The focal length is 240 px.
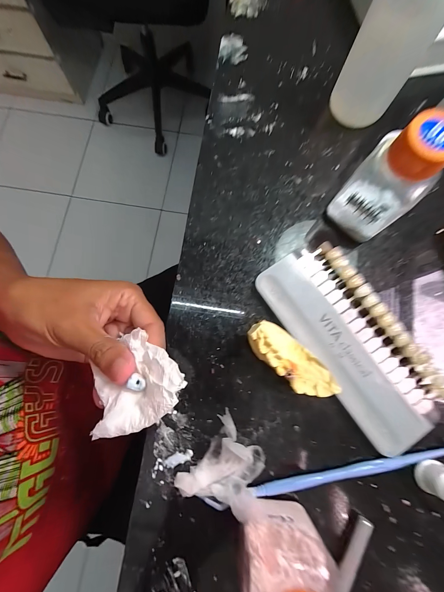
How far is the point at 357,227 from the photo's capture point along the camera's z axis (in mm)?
179

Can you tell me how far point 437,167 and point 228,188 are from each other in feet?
0.423

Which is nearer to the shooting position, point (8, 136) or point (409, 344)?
point (409, 344)

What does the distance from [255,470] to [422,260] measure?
0.653 ft

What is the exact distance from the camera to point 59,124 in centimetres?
121.5

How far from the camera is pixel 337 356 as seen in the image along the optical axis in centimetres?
16.5

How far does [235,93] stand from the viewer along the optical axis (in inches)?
8.55

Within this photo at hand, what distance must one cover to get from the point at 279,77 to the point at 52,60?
137.6cm

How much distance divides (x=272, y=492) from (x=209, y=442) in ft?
0.162

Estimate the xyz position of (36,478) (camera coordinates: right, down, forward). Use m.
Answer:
(-0.166, 0.163, 0.200)

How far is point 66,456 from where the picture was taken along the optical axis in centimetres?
24.4

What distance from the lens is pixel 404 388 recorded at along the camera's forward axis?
0.164 meters

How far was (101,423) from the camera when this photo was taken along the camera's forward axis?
12.3 centimetres

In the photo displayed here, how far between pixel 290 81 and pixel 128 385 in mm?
285

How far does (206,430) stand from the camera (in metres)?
0.157

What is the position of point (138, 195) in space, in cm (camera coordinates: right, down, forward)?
(-42.4, -50.2, 121.3)

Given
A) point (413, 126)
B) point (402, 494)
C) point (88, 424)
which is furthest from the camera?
point (88, 424)

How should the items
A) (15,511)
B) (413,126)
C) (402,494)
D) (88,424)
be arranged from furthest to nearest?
(88,424)
(15,511)
(402,494)
(413,126)

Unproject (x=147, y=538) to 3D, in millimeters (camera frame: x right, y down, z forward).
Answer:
(-47, 154, 141)

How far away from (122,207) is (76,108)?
0.593 meters

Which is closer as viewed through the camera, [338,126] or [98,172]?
[338,126]

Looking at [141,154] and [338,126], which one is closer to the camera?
[338,126]

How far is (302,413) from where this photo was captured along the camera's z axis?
16.2cm
